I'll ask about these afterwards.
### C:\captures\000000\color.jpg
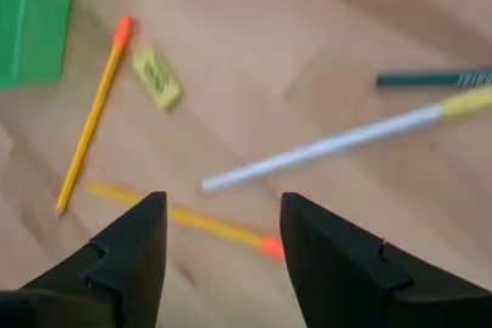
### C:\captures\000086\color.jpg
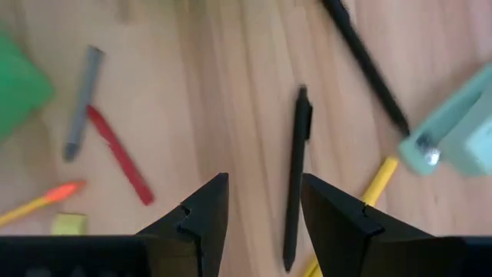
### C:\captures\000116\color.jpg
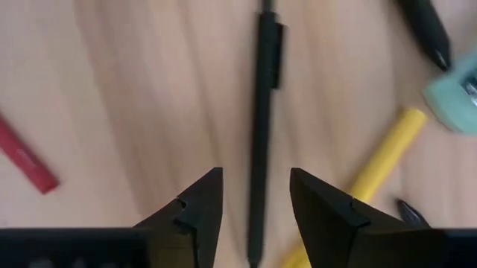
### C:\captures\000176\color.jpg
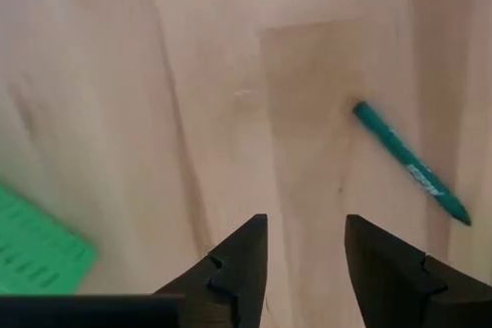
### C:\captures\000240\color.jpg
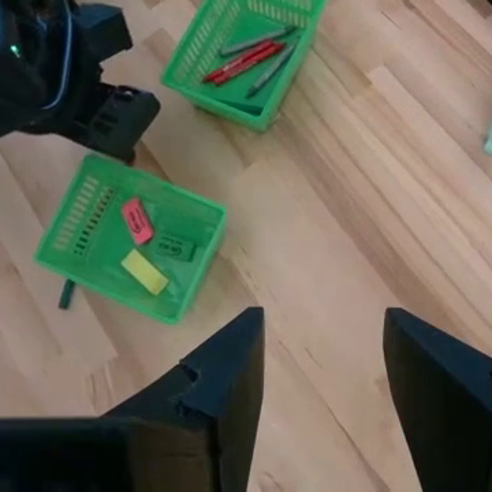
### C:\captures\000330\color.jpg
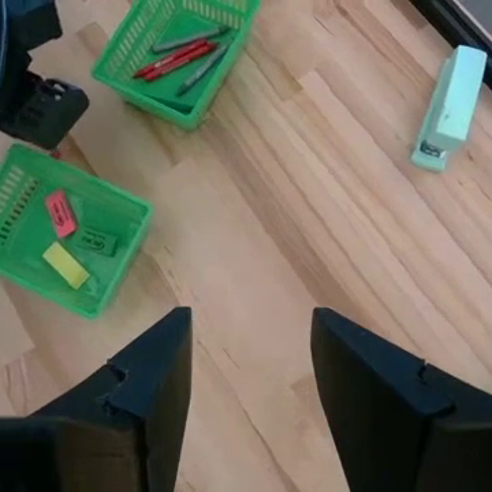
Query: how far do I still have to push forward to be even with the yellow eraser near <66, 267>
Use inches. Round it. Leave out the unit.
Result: 12
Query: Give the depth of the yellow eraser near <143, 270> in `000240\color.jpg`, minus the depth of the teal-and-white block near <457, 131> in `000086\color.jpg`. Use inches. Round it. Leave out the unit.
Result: 11
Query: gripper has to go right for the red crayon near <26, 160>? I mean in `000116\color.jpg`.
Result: No.
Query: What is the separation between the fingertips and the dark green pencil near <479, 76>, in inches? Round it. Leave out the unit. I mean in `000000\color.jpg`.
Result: 7
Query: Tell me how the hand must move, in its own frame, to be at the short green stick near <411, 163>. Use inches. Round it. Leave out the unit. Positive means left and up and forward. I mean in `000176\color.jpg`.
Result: -2, +0, +2
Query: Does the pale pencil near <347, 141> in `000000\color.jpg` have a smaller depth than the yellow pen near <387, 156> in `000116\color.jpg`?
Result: No.
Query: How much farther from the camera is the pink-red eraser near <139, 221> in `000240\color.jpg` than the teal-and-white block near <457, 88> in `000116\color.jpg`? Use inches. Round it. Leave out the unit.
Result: 13
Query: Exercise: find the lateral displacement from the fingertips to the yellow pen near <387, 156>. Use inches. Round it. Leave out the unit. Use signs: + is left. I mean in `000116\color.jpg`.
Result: -3
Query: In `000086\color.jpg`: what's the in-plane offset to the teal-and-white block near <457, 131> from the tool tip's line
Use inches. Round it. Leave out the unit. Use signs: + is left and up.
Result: -5, +0
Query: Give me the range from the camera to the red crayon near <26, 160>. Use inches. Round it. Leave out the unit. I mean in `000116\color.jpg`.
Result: 5
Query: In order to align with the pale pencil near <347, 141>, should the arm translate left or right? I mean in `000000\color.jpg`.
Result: right
